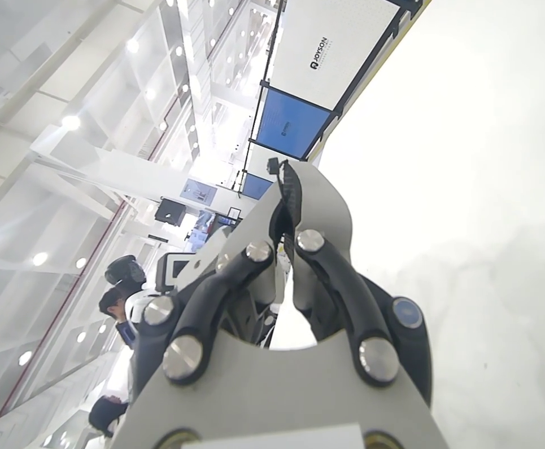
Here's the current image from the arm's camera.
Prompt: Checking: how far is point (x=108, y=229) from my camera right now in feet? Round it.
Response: 17 ft

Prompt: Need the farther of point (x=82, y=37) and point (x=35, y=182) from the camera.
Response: point (x=35, y=182)

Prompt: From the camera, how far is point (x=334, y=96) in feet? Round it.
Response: 8 ft

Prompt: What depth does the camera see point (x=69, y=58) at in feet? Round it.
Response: 10 ft

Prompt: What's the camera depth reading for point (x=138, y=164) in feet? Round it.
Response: 13 ft

